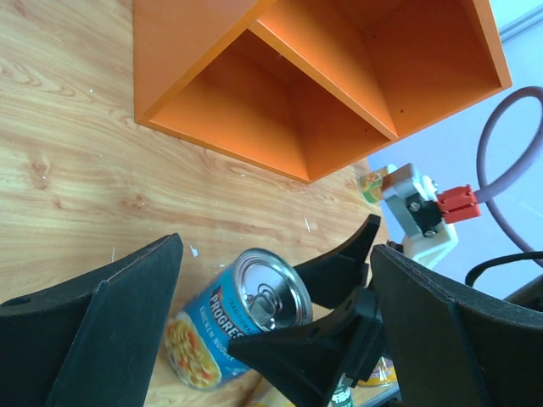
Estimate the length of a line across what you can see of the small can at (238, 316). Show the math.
True span ≈ 13.7 cm
Edges: (173, 368), (296, 271)
Span in pixels = sqrt((296 - 173)^2 + (368 - 271)^2) = 157 px
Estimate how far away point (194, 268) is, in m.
0.373
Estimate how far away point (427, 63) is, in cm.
50.4
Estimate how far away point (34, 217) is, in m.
0.270
